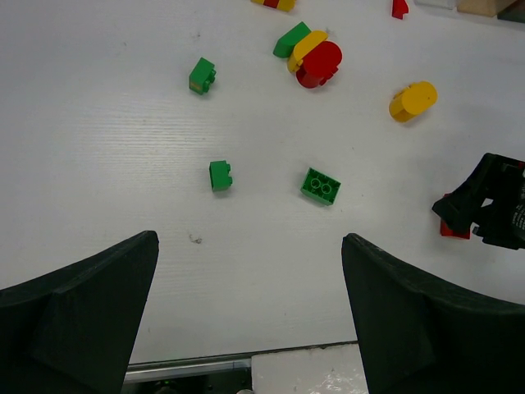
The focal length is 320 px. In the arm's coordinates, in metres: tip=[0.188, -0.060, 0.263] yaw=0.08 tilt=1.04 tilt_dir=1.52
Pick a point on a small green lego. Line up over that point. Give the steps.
Small green lego: pixel (221, 180)
Where the gripper would land: (210, 244)
Gap right in the picture: about 0.010 m
Gap up in the picture: about 0.075 m
Picture right, in the arm's axes = (cos(yaw), sin(yaw)) = (cos(0.08), sin(0.08)) = (0.997, 0.080)
Picture up, in the arm's axes = (-sin(yaw), cos(yaw)) = (-0.080, 0.997)
Move = gap right * picture right + gap up * picture up = 0.010 * (0.997, 0.080) + 0.075 * (-0.080, 0.997) = (0.004, 0.076) m
New position = tip + move = (0.188, -0.060) + (0.004, 0.076) = (0.192, 0.016) m
Length of the move = sqrt(0.004^2 + 0.076^2) = 0.076 m
Lined up to begin with (within 0.02 m)? 0.076 >= 0.02, so no
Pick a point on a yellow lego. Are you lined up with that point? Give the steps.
Yellow lego: pixel (416, 98)
Where the gripper would land: (210, 244)
Gap right in the picture: about 0.279 m
Gap up in the picture: about 0.205 m
Picture right, in the arm's axes = (cos(yaw), sin(yaw)) = (cos(0.08), sin(0.08)) = (0.997, 0.080)
Picture up, in the arm's axes = (-sin(yaw), cos(yaw)) = (-0.080, 0.997)
Move = gap right * picture right + gap up * picture up = 0.279 * (0.997, 0.080) + 0.205 * (-0.080, 0.997) = (0.262, 0.227) m
New position = tip + move = (0.188, -0.060) + (0.262, 0.227) = (0.450, 0.167) m
Length of the move = sqrt(0.262^2 + 0.227^2) = 0.347 m
Lined up (within 0.02 m)? 0.347 >= 0.02, so no
